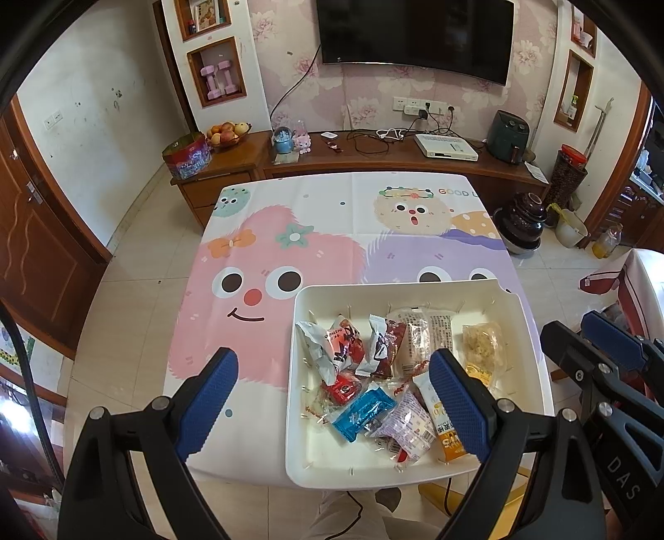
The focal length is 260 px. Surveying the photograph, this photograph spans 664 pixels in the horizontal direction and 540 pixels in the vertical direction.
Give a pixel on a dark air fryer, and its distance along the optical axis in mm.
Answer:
(508, 135), 1022 mm

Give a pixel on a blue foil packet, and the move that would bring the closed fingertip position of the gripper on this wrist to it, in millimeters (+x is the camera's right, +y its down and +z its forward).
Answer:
(361, 411), offset (38, 121, 148)

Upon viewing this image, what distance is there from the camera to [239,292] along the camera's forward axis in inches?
17.13

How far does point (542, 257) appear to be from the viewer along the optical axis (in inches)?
47.40

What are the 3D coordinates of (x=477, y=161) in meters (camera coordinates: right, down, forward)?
(0.835, -0.684, 1.162)

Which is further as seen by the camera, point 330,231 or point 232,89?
point 232,89

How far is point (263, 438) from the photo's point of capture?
0.982ft

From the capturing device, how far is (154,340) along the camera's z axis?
1106 millimetres

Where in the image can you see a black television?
(414, 33)

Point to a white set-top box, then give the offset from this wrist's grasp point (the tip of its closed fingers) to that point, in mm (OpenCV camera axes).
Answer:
(446, 148), offset (636, -767, 1028)

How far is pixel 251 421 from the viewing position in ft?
1.028

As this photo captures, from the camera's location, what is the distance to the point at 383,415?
10.86 inches

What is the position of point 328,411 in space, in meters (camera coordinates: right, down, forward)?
(-0.002, 0.160, 0.285)

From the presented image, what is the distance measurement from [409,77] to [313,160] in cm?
76.9

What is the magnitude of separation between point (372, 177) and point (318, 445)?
0.572 meters

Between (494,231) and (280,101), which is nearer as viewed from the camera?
(494,231)

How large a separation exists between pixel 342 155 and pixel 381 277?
3.295ft

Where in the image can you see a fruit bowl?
(225, 133)

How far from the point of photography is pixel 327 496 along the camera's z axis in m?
0.683

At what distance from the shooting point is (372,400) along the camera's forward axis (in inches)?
11.20

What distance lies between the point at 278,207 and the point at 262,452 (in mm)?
483

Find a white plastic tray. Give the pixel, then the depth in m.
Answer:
[523,333], 0.270 m

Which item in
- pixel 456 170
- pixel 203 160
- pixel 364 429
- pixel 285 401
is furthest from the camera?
pixel 456 170
